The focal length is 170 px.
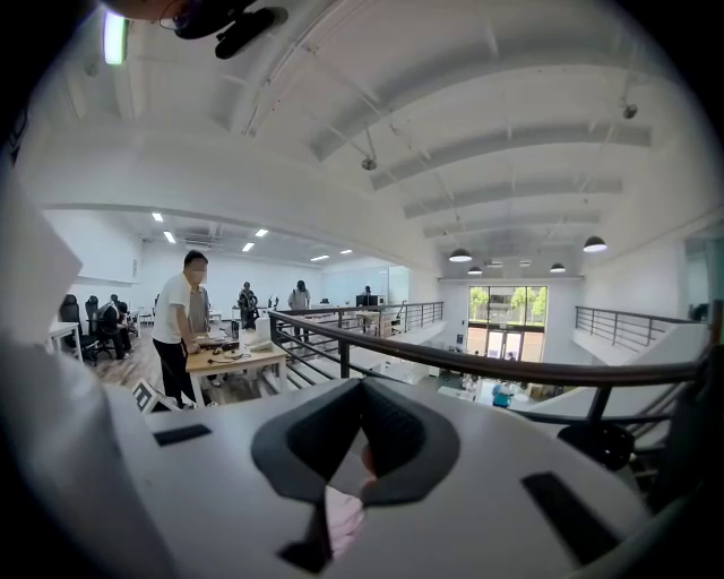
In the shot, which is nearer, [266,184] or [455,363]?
[455,363]

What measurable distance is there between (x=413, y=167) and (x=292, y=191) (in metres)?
2.26

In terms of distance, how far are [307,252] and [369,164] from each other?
4617 millimetres

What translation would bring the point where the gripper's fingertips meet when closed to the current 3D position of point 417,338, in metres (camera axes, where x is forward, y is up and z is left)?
(5.056, -1.387, -1.717)

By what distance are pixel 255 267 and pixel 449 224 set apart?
686.1 cm

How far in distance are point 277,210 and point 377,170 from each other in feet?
7.05

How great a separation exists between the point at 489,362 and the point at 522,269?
6716mm

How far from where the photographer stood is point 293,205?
2.30 m

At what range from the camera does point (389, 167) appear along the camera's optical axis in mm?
2926

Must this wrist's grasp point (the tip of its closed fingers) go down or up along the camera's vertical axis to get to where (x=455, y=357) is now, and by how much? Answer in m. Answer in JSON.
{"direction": "down", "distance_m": 0.237}

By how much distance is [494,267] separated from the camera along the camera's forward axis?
545.7 centimetres

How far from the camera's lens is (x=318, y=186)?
2.58 meters

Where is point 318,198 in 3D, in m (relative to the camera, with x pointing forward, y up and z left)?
(2.606, 1.593, 0.761)

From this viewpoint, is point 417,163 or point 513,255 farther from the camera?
point 513,255

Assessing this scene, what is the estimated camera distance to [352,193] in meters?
3.14

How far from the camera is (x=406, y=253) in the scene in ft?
15.49

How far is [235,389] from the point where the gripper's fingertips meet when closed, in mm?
2595

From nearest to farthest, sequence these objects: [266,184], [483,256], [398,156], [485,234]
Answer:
[266,184], [398,156], [485,234], [483,256]

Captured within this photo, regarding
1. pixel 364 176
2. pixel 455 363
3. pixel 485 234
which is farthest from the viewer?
pixel 485 234

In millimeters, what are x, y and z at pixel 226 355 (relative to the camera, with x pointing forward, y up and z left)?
(1093, -494, 1082)

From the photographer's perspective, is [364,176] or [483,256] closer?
[364,176]

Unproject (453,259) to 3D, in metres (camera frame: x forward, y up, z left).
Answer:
(3.583, 0.764, -2.025)

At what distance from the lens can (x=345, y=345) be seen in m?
1.15

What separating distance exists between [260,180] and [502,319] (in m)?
8.51

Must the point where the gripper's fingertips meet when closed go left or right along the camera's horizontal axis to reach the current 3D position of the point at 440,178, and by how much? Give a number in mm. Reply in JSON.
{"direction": "right", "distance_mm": 1607}

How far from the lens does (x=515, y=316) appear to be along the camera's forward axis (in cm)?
548.4

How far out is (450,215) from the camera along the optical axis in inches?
166.42
